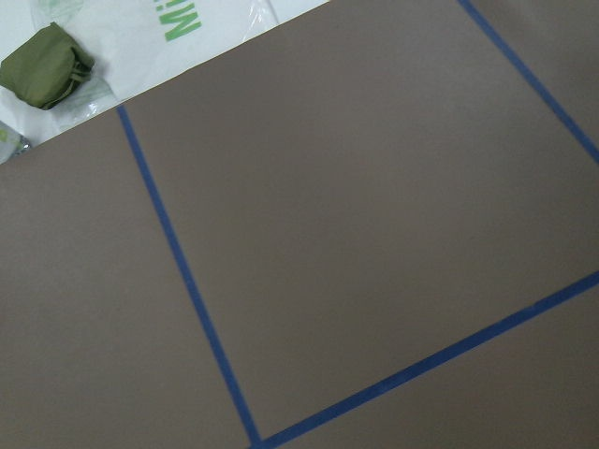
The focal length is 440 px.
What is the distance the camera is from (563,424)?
1.124 feet

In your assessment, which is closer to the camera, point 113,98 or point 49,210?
point 49,210

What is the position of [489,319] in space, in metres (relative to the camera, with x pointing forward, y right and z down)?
(0.374, 0.163, 0.080)

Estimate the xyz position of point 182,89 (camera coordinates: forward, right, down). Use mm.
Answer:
(501, -134, -159)

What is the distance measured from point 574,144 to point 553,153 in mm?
21

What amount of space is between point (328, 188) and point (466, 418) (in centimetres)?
23.7

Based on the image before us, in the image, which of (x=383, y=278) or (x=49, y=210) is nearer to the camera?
(x=383, y=278)

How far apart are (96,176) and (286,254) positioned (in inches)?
9.29

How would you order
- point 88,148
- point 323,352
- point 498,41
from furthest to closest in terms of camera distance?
point 88,148 → point 498,41 → point 323,352

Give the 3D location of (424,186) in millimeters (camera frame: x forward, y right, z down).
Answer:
(422, 120, -39)

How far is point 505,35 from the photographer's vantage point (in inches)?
18.04

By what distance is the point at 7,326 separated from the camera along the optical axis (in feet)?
1.458

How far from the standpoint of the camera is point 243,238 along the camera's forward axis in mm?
434

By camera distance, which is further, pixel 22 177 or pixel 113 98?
pixel 113 98

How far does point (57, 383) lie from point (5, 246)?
166mm

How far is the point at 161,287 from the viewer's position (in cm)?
43.2

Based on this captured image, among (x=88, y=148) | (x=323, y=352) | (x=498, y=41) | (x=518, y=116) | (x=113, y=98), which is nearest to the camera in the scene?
(x=323, y=352)

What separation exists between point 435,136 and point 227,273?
24.7 cm

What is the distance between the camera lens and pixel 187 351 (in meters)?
0.409

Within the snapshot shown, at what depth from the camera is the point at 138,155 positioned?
48.3 cm

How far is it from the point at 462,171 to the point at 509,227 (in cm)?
6.8

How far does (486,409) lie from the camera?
1.160 ft

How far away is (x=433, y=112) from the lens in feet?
1.456
